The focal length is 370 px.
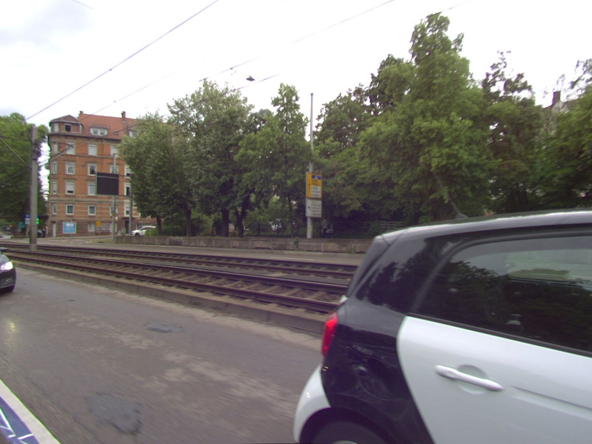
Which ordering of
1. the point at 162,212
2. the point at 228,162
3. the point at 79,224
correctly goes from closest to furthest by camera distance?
the point at 228,162 < the point at 162,212 < the point at 79,224

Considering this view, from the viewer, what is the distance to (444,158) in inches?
687

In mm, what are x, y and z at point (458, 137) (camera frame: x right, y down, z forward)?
(7836, -3970, 17940)

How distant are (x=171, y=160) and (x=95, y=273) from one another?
28136mm

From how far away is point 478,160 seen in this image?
18898mm

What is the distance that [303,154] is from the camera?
83.8ft

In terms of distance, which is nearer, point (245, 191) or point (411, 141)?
point (411, 141)

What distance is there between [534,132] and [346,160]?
1287cm

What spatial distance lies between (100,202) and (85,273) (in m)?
60.9

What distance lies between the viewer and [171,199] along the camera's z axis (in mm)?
35649

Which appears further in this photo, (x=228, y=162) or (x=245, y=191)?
(x=228, y=162)

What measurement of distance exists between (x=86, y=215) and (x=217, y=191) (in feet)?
149

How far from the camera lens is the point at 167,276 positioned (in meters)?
10.7

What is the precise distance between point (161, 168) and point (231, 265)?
25463mm

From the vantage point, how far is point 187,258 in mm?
14961

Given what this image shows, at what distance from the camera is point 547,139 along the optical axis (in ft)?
68.0

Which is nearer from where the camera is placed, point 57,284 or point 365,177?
point 57,284

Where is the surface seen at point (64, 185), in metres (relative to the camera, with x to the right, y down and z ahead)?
(-39.07, -5.95, 61.48)

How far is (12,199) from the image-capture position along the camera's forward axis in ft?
223

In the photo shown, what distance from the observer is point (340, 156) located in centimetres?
3033

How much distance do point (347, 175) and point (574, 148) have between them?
44.7 ft

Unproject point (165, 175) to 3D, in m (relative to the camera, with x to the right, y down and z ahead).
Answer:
(-13.76, -4.77, 38.53)

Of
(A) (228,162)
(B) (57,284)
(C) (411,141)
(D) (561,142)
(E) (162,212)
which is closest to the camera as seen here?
(B) (57,284)
